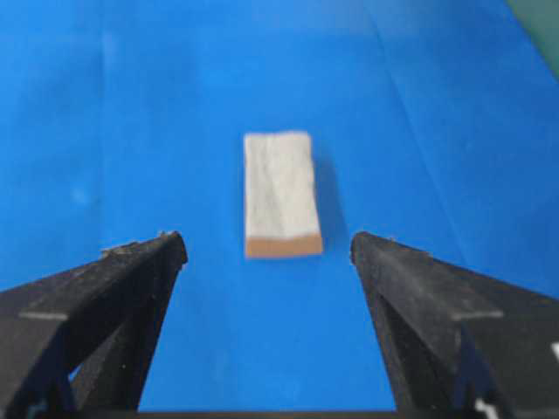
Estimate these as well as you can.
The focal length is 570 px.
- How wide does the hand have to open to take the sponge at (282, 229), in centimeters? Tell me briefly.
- The width of the sponge at (282, 229) is 5.2 centimeters.
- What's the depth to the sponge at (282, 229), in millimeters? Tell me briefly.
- Looking through the camera, the sponge at (282, 229) is about 417 millimeters away.
